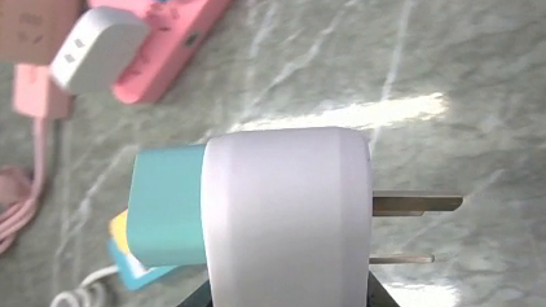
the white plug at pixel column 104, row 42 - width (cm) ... 6.7
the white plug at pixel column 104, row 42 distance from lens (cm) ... 33.1
